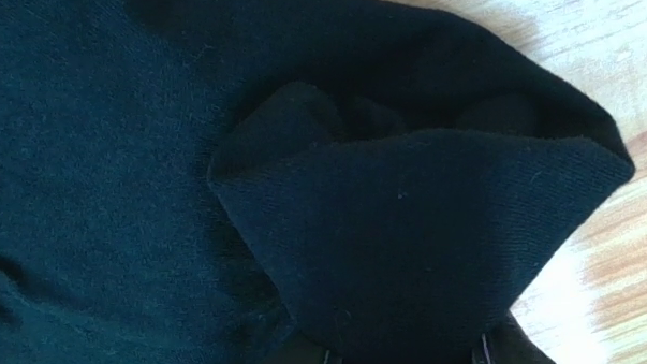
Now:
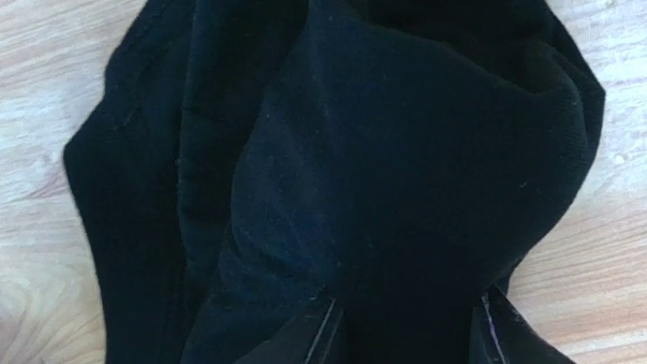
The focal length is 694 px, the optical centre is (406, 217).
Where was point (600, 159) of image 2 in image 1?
hidden
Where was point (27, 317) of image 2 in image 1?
out of view
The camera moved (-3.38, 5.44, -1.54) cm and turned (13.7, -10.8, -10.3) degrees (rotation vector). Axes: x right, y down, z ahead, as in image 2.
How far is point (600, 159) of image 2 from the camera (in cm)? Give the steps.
Match in image 1: hidden, so can't triangulate
Depth by eye ~ 17.7 cm
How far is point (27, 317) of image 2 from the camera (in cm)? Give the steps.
Match in image 1: out of view, so can't triangulate
Depth by eye ~ 21.8 cm
